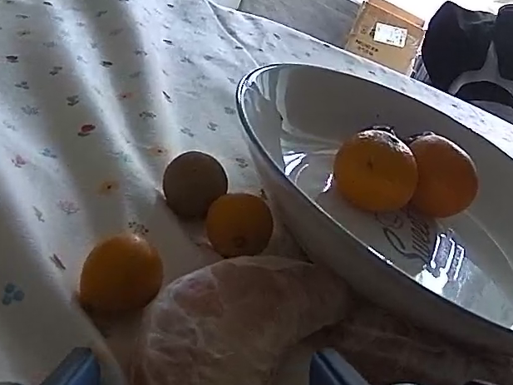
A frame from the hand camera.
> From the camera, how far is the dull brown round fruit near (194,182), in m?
0.239 m
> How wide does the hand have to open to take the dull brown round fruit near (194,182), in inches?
1.0 in
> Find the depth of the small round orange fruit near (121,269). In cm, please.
18.4 cm
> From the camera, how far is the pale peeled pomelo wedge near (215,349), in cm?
17.0 cm
